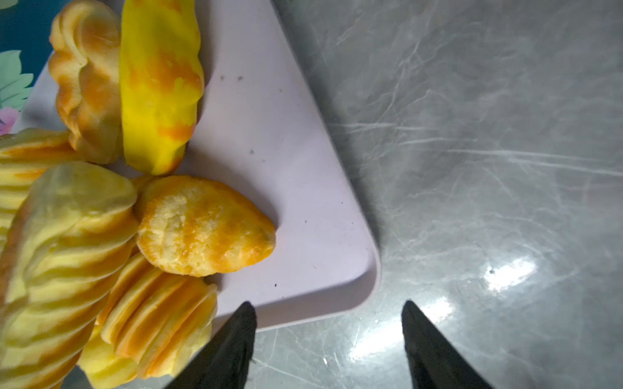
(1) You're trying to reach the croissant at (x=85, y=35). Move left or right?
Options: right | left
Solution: left
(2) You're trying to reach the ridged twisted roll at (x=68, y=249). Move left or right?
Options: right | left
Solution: left
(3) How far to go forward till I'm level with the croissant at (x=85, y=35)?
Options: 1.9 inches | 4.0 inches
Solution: 4.0 inches
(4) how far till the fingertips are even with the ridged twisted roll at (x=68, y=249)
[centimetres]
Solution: 1.8 centimetres
